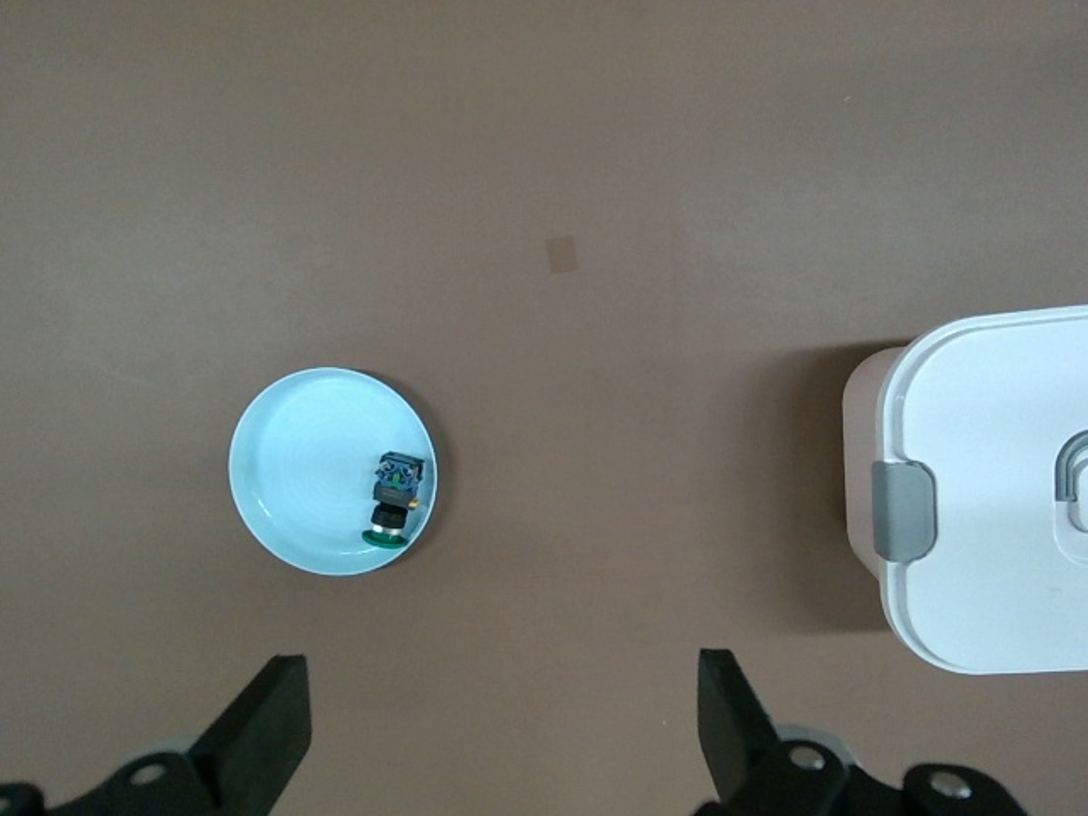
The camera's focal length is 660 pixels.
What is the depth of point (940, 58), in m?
0.527
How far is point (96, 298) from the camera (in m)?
0.582
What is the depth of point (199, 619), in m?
0.613
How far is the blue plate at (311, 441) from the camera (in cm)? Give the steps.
Real span ≈ 18.2 cm
Opposite edges: (230, 471), (436, 471)
Span in pixels = 436 − 230 = 206 px
Depth = focal length × real span ÷ span in pixels = 660 × 18.2 ÷ 206 = 58.3 cm
